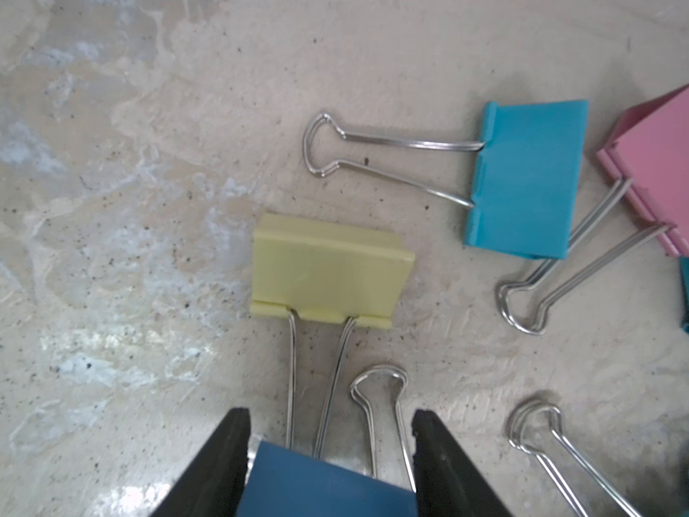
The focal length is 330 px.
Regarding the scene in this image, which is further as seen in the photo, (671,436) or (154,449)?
(671,436)

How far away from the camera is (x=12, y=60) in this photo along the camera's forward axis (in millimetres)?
104

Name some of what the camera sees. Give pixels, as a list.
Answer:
- darker blue binder clip [320, 492]

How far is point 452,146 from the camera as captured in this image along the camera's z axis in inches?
4.99

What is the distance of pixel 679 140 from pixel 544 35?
0.06 meters

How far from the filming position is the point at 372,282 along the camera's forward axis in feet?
0.36

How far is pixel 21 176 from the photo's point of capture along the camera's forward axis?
10.6 cm

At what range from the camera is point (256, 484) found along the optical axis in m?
0.08

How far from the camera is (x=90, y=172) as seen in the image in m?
0.11

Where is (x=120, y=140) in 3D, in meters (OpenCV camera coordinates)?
(-0.079, -0.039, 0.111)

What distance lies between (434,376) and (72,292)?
13.4cm

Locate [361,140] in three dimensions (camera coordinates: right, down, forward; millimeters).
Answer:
(6, -41, 121)

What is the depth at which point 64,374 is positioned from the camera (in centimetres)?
11.1

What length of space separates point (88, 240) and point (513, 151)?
153 mm

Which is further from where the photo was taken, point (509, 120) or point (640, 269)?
point (640, 269)

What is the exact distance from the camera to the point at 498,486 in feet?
0.45

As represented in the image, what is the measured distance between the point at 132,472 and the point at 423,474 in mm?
100
